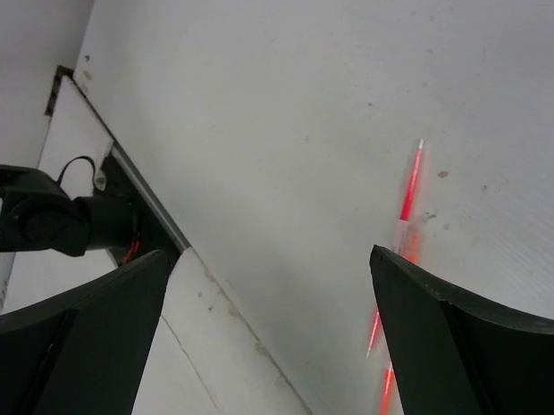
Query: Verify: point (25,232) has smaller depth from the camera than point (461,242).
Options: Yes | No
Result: No
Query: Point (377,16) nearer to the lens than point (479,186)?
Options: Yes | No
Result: No
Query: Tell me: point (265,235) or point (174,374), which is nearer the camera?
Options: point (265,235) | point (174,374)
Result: point (265,235)
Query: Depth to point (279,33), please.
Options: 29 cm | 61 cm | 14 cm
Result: 29 cm
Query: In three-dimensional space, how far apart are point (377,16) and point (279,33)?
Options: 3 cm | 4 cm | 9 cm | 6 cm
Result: 9 cm
